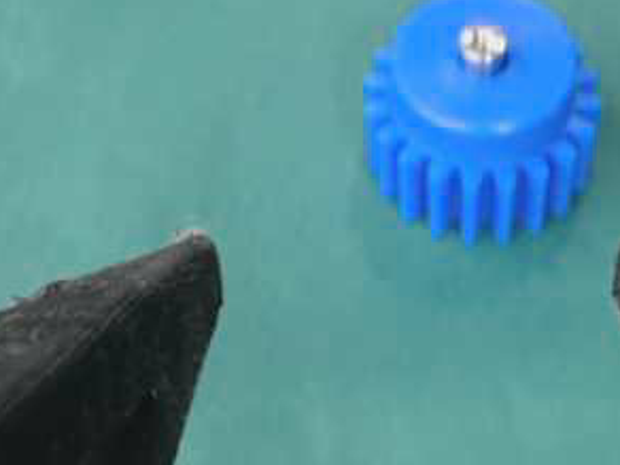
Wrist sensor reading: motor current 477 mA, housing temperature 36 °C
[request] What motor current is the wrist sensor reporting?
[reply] 477 mA
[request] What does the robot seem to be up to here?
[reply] Getting ready to grasp a blue gear
[request] what depth is the spot located at (485, 43) at
Answer in cm.
[reply] It's about 35.8 centimeters away.
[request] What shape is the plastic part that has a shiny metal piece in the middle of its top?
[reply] Round, with teeth around it
[request] Does the spot at pixel (463, 175) or the spot at pixel (5, 5) sit farther from the camera?
[reply] The spot at pixel (5, 5) is the more distant one.
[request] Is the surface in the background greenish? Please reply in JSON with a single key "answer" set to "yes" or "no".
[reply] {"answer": "yes"}
